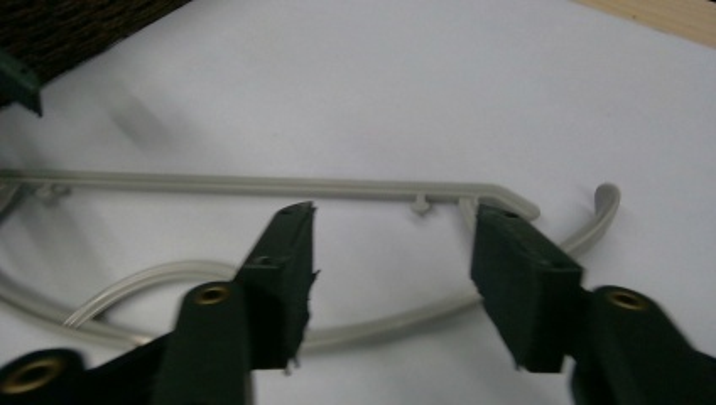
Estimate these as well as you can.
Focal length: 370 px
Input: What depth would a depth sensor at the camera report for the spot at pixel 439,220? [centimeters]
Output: approximately 20.3 cm
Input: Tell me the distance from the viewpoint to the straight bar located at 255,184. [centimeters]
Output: approximately 22.2 cm
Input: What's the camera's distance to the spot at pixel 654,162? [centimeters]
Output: approximately 20.9 cm
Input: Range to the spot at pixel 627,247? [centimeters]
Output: approximately 18.5 cm
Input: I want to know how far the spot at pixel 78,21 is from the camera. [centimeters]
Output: approximately 28.7 cm
